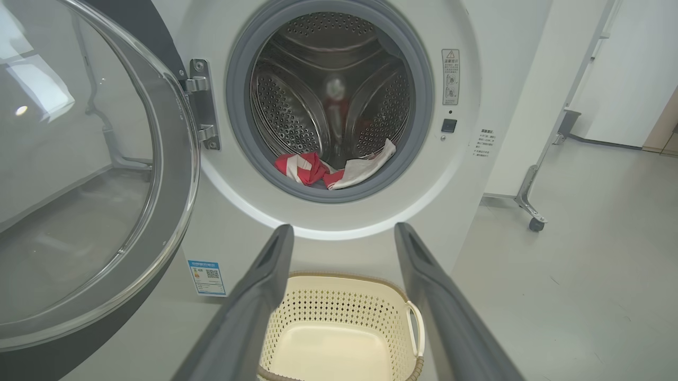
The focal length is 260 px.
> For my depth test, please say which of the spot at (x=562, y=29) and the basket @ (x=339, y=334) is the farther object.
the spot at (x=562, y=29)
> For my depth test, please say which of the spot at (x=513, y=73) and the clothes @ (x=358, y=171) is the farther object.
the clothes @ (x=358, y=171)
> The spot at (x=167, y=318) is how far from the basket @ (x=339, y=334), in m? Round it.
0.38 m
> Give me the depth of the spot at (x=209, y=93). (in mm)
386 mm
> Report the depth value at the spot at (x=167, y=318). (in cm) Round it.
56 cm
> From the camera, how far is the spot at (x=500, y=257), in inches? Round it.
34 in
